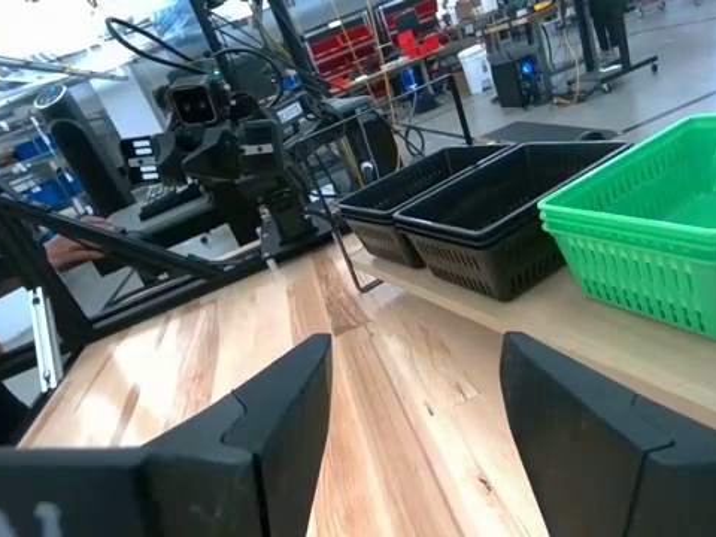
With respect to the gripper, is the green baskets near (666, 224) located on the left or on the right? right
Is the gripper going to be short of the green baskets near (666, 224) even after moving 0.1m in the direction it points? yes
